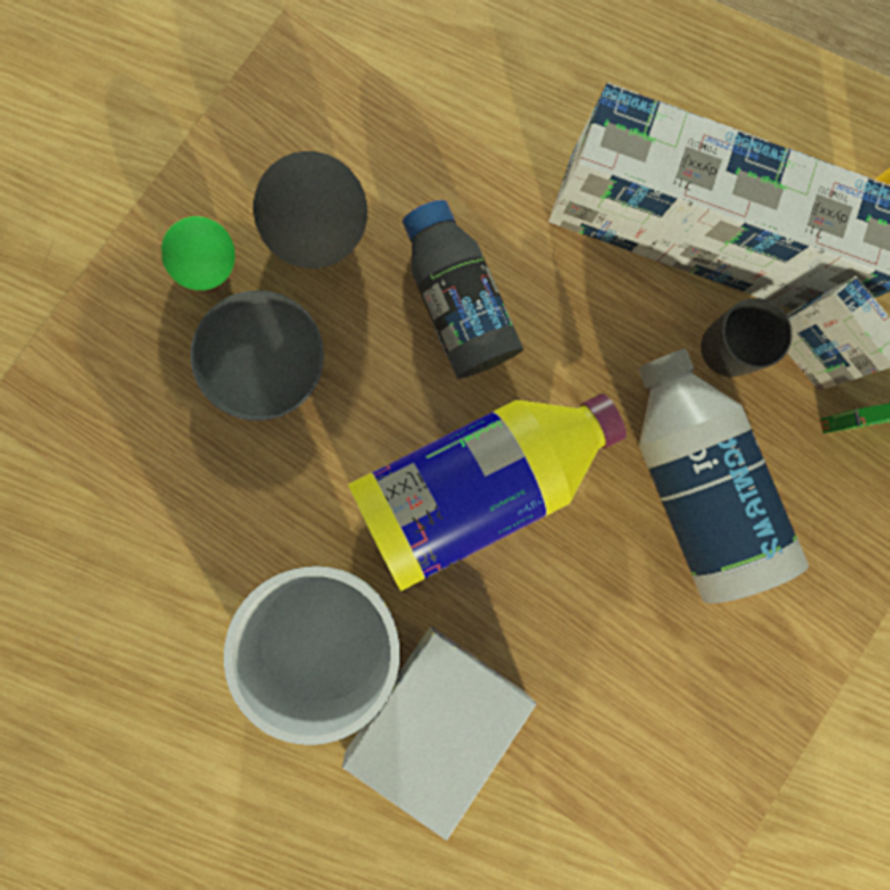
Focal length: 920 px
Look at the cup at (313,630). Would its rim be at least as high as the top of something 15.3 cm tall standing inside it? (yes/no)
No.
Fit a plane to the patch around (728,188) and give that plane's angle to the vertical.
90 degrees.
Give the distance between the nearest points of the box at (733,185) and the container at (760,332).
1.6 cm.
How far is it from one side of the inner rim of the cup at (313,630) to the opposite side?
8.0 cm.
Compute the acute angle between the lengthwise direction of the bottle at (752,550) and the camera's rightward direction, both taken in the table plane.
68 degrees.
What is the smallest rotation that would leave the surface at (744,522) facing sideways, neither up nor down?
84 degrees.
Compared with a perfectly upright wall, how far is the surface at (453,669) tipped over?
90 degrees.
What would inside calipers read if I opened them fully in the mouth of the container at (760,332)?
4.0 cm.
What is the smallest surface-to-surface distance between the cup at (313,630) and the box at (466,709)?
0.6 cm.
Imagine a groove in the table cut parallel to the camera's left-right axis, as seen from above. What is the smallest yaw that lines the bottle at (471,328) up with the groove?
67 degrees.
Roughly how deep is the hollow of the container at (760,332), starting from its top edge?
3.5 cm.
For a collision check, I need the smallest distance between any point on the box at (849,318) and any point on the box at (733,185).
0.4 cm.
